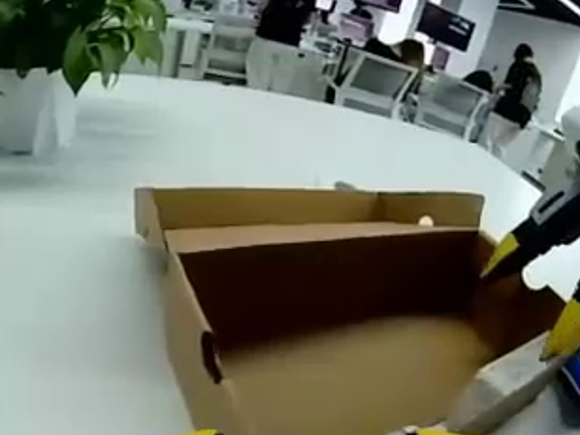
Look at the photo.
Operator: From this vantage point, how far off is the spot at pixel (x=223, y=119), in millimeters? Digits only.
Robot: 767
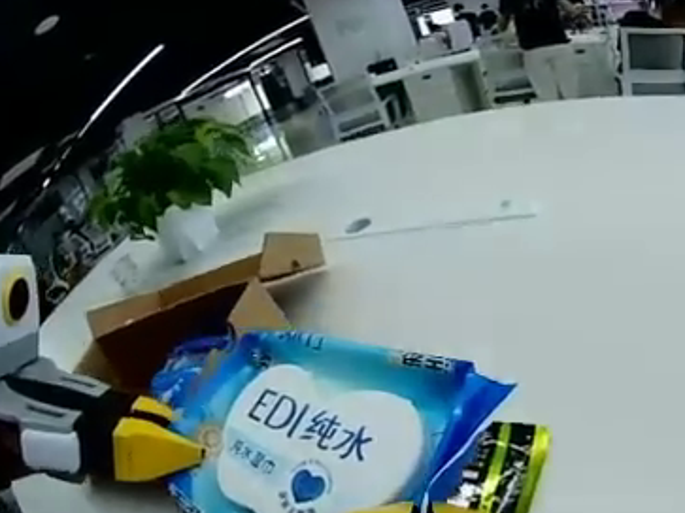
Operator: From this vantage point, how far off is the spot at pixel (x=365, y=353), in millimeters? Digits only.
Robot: 166
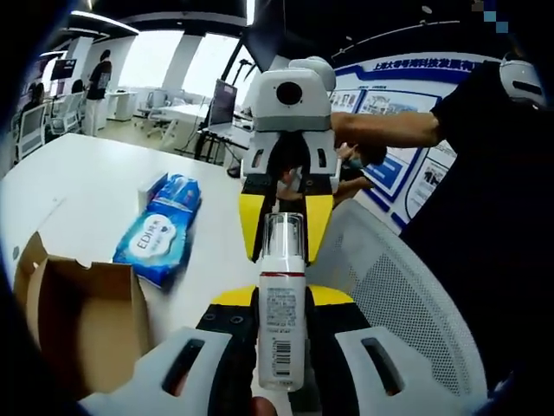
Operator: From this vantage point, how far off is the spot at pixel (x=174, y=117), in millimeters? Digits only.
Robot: 1660
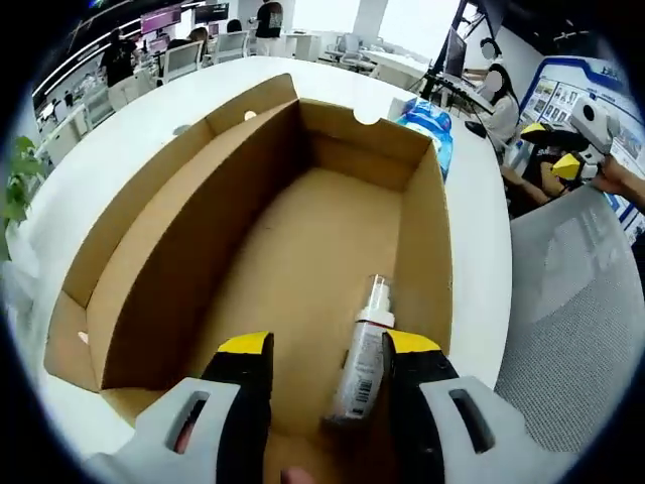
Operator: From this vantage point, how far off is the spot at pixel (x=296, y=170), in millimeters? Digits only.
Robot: 254
